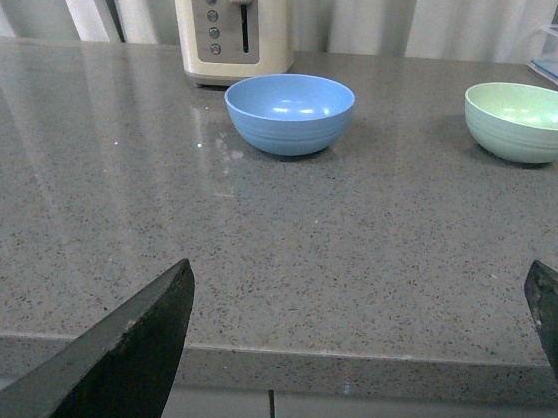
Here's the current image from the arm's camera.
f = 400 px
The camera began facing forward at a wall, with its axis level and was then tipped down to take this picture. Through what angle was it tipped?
approx. 35 deg
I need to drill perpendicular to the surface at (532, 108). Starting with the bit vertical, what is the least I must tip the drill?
approx. 59 deg
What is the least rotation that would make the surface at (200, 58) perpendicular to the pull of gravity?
approx. 89 deg
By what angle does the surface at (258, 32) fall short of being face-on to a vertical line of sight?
approx. 87 deg
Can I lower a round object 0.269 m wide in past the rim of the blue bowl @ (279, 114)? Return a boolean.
false
